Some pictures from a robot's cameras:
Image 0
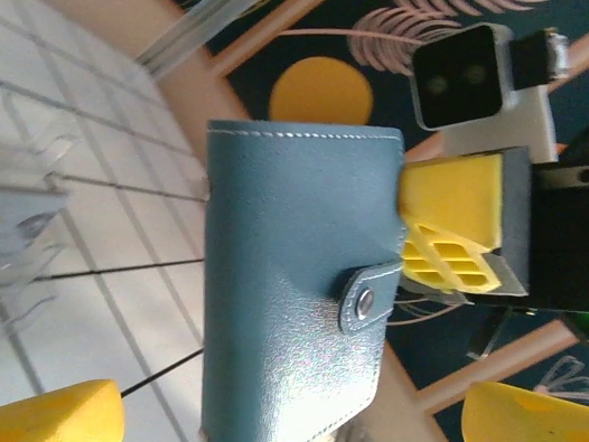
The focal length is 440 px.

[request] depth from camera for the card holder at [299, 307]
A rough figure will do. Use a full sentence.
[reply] Looking through the camera, the card holder at [299, 307] is about 12 cm away.
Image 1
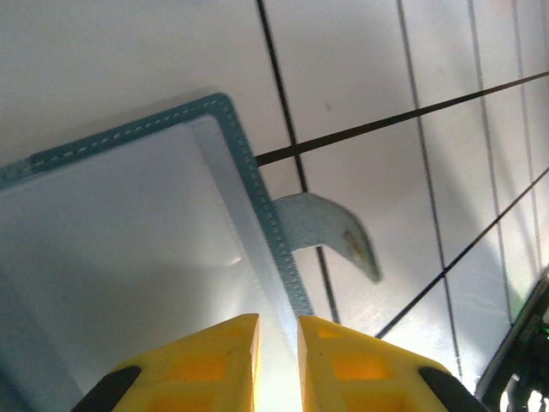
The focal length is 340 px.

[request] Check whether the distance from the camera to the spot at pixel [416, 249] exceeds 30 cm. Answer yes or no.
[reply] No
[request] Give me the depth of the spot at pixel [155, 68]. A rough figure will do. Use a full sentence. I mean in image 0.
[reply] Relative to the camera, the spot at pixel [155, 68] sits at a depth of 84 cm.
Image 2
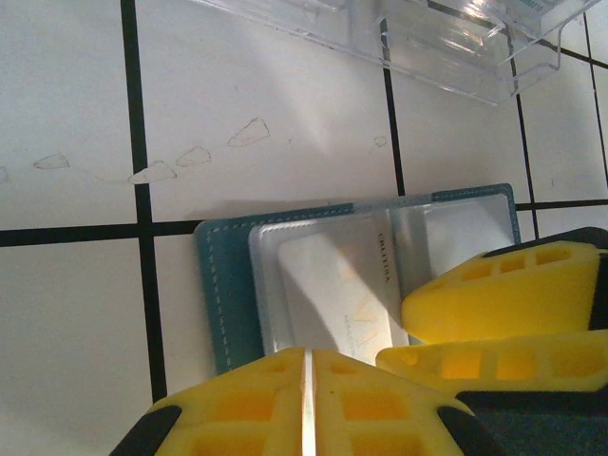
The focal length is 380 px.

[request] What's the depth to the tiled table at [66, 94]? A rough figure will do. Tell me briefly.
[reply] The depth of the tiled table at [66, 94] is 10 cm.
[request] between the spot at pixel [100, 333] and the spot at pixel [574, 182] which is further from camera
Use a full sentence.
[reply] Between the spot at pixel [100, 333] and the spot at pixel [574, 182], the object deeper in the scene is the spot at pixel [574, 182].
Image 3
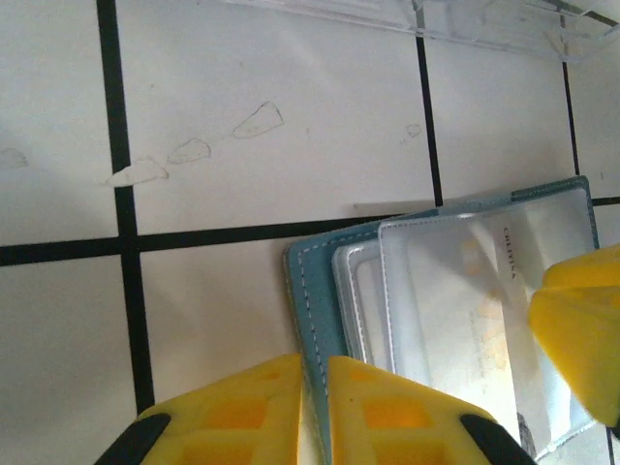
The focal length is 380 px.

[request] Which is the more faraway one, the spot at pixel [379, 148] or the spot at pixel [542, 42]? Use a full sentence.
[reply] Between the spot at pixel [379, 148] and the spot at pixel [542, 42], the more distant from the lens is the spot at pixel [542, 42].
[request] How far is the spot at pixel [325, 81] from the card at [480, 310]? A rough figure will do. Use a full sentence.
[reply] The spot at pixel [325, 81] and the card at [480, 310] sit about 9 cm from each other.
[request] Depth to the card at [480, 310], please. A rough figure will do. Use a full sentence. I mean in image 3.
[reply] The camera sees the card at [480, 310] at a depth of 12 cm.
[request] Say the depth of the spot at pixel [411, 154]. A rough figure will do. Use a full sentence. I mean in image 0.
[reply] The spot at pixel [411, 154] has a depth from the camera of 75 cm.
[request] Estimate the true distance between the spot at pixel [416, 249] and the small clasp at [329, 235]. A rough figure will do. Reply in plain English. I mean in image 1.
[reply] Straight-line distance, the spot at pixel [416, 249] to the small clasp at [329, 235]: 9 cm.
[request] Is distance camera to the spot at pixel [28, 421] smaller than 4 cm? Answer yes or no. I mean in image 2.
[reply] No
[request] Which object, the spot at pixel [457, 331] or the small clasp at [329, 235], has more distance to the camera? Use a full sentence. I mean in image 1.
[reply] Measured from the camera, the farther of the spot at pixel [457, 331] and the small clasp at [329, 235] is the spot at pixel [457, 331].
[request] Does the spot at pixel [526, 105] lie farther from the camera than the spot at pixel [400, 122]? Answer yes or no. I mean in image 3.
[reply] Yes
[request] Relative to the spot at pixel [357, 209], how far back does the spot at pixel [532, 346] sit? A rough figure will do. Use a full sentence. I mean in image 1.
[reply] The spot at pixel [532, 346] sits deeper in the scene than the spot at pixel [357, 209], by 14 cm.
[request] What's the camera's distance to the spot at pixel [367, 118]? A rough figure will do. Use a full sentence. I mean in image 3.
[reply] The distance between the lens and the spot at pixel [367, 118] is 12 cm.
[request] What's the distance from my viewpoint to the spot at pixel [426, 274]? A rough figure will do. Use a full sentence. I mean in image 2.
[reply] As far as I can tell, the spot at pixel [426, 274] is 15 cm from the camera.
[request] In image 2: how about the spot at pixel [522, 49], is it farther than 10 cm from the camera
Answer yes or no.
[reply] Yes
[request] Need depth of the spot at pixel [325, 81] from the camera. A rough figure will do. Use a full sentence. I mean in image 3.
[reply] From where the picture was taken, the spot at pixel [325, 81] is about 11 cm away.
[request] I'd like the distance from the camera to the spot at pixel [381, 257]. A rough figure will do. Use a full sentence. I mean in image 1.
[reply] The spot at pixel [381, 257] has a depth from the camera of 17 cm.
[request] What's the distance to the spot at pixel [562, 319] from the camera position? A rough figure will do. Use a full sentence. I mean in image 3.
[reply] The distance from the camera to the spot at pixel [562, 319] is 11 cm.
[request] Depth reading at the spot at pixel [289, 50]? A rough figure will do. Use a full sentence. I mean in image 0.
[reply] Seen from the camera, the spot at pixel [289, 50] lies at a depth of 81 cm.
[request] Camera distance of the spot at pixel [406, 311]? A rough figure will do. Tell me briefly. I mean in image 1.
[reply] The depth of the spot at pixel [406, 311] is 18 cm.
